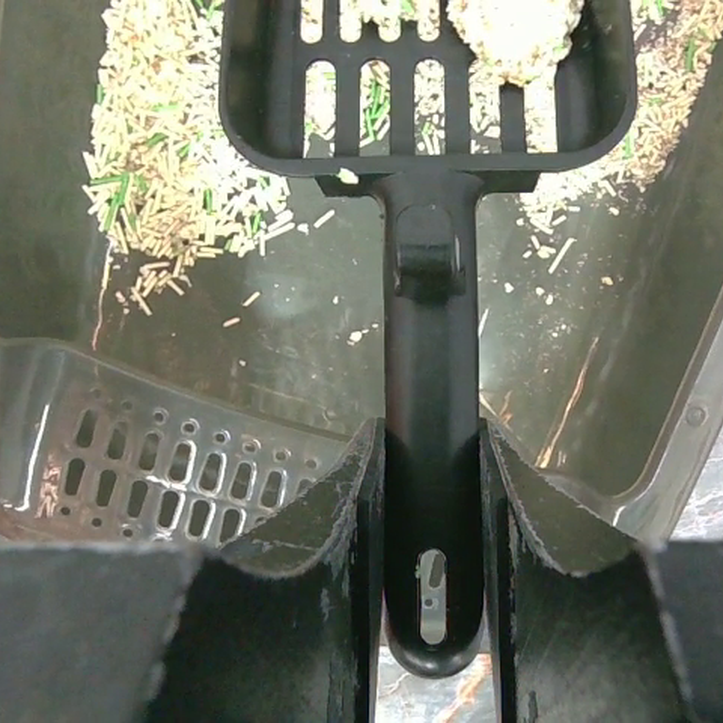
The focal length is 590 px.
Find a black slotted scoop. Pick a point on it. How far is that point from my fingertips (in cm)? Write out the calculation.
Where the fingertips would meet: pixel (432, 434), depth ≈ 14.9 cm
Black slotted scoop: pixel (430, 195), depth ≈ 13.8 cm
Ahead = object depth - fingertip depth = 13.8 - 14.9 = -1.1 cm
Right of the fingertips ≈ 0.0 cm
Down from the fingertips ≈ -5.7 cm
Distance = sqrt(ahead^2 + right^2 + down^2) = sqrt((-1.1)^2 + 0.0^2 + (-5.7)^2) = 5.8 cm
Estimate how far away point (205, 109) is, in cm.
23.0
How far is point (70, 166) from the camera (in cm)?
21.9
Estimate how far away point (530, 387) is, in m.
0.26
